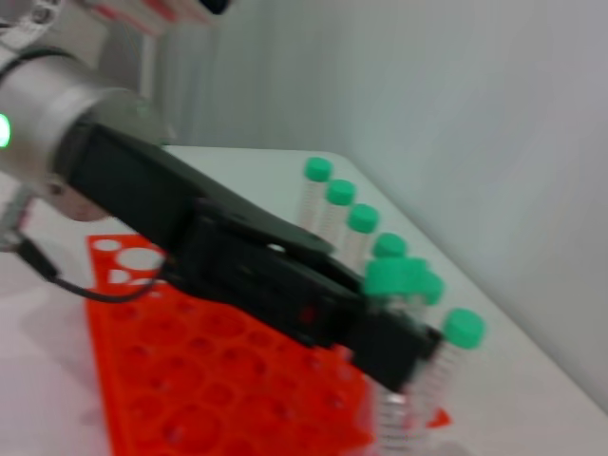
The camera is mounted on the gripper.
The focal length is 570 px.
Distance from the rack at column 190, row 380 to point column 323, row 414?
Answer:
8.5 cm
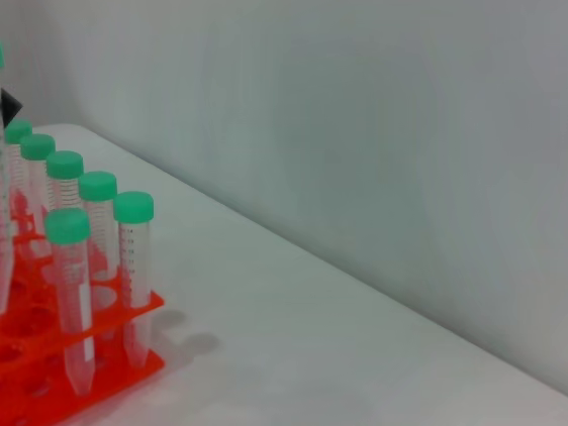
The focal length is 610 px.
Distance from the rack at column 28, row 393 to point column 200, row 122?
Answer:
32.0 cm
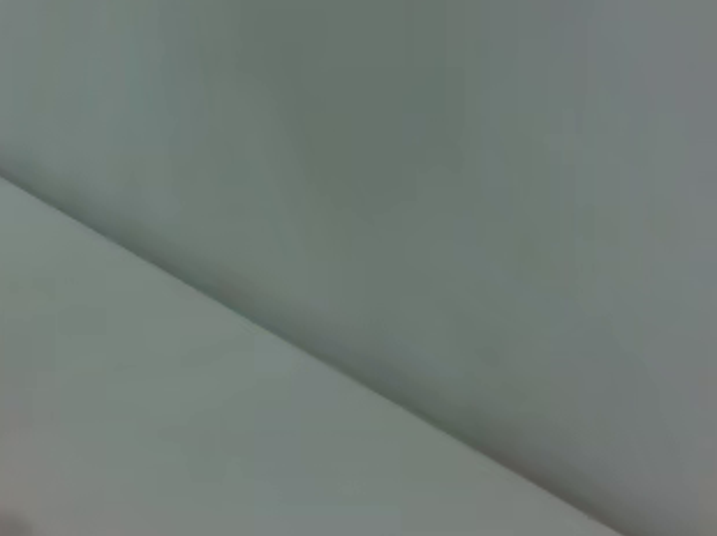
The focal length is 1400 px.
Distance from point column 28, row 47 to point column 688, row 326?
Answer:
30.3 cm
